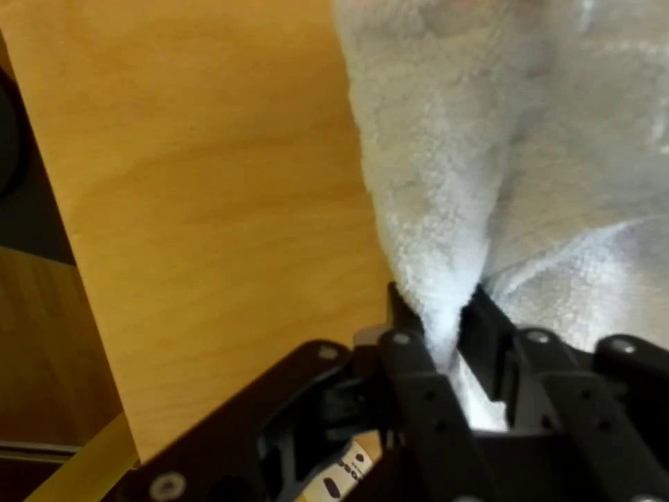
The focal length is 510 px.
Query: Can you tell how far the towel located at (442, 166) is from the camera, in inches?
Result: Around 5.6 in.
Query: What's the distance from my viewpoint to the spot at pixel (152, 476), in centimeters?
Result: Around 8.5 cm.
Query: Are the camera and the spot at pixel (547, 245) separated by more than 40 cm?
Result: No.
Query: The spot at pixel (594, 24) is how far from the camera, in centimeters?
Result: Around 13.8 cm.
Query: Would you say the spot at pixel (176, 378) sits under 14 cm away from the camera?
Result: No.
